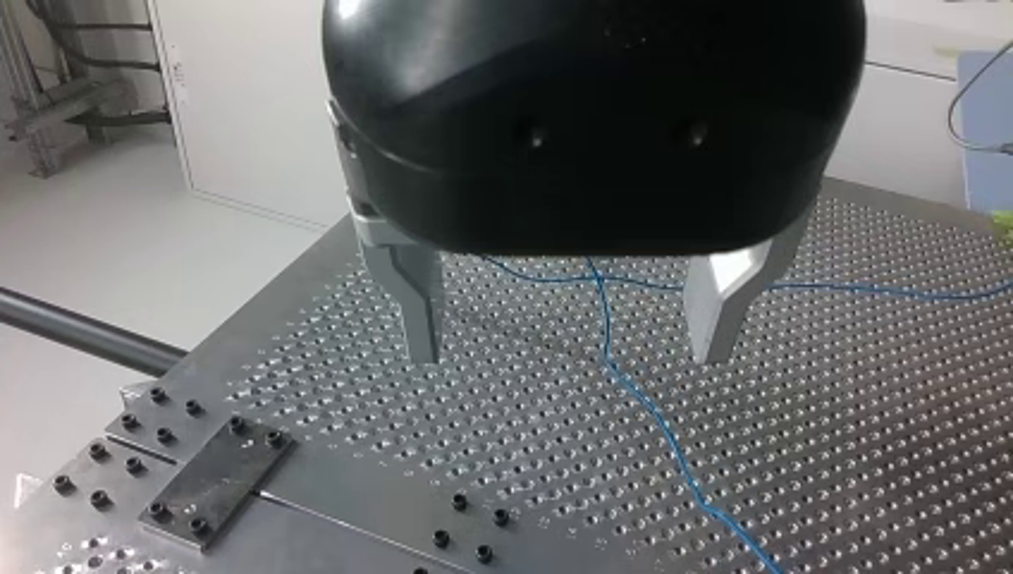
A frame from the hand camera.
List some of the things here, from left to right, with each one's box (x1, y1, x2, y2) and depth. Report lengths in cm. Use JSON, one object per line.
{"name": "metal plate", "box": [139, 419, 294, 550], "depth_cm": 48.0}
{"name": "metal plate", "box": [162, 182, 1013, 574], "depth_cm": 58.4}
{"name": "blue cable", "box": [588, 258, 781, 574], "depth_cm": 71.6}

